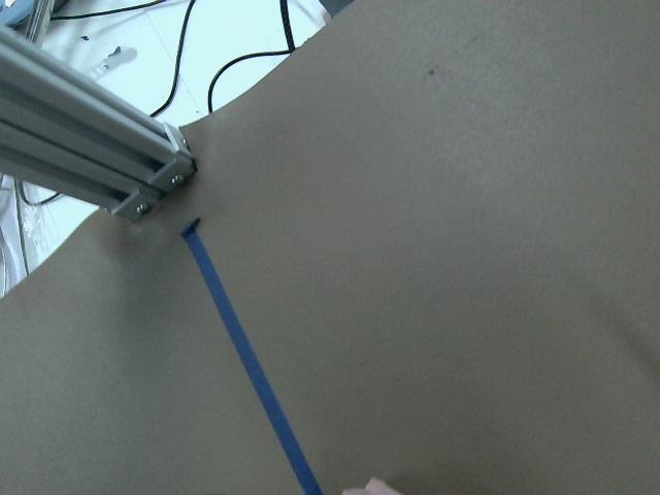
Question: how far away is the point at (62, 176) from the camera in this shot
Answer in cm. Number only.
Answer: 27.5

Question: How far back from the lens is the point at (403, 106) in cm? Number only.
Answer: 28.8

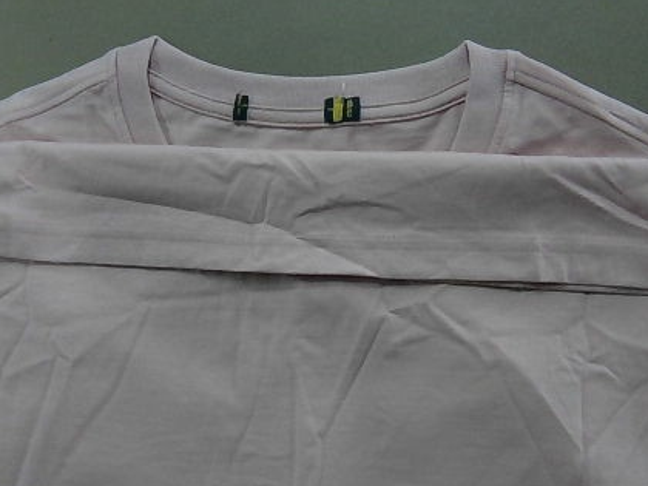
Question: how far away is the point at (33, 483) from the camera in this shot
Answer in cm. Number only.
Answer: 36.0

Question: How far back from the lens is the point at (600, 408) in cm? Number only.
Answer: 30.2

